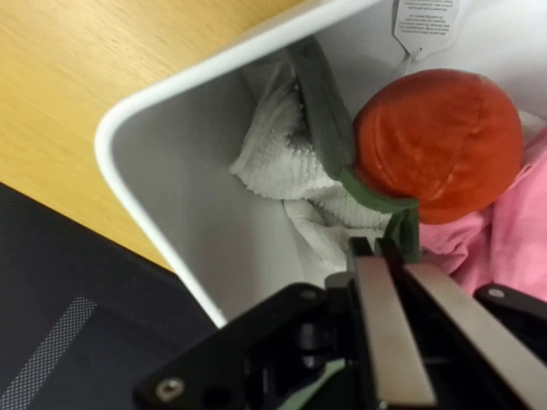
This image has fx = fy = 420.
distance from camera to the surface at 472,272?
Looks like 23.9cm.

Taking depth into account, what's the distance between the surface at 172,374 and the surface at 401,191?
It comes to 12.2cm.

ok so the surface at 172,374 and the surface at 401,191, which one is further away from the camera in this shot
The surface at 401,191 is farther.

